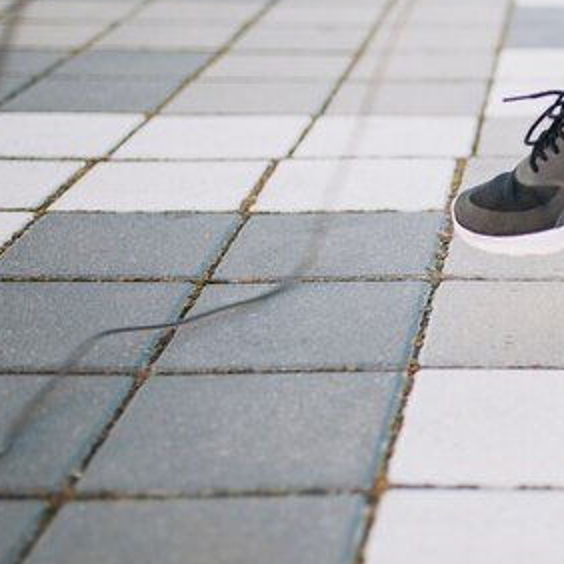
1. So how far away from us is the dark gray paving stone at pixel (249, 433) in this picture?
about 1.31 m
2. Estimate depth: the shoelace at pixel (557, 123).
about 1.46 m
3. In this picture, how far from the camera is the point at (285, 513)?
about 1.22 m
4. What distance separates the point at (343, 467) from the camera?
about 1.27 m
